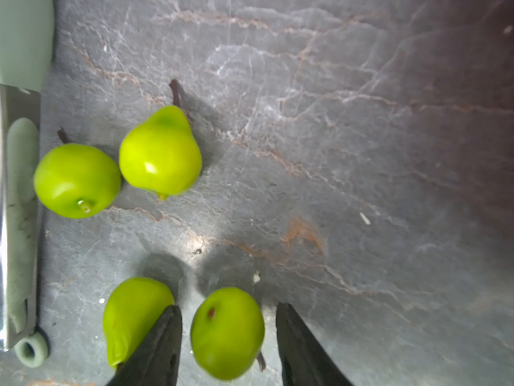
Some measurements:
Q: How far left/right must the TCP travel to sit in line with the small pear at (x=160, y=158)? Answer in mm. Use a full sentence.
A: The lateral shift required before the jaws line up with the small pear at (x=160, y=158) is 25 mm to the left.
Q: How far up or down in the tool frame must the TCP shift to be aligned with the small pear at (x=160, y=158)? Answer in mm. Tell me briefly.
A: Go 64 mm up.
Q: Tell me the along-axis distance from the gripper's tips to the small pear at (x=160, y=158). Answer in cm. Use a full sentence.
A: Depth-wise, along the approach, the small pear at (x=160, y=158) lies in front of the fingers by 1.1 cm.
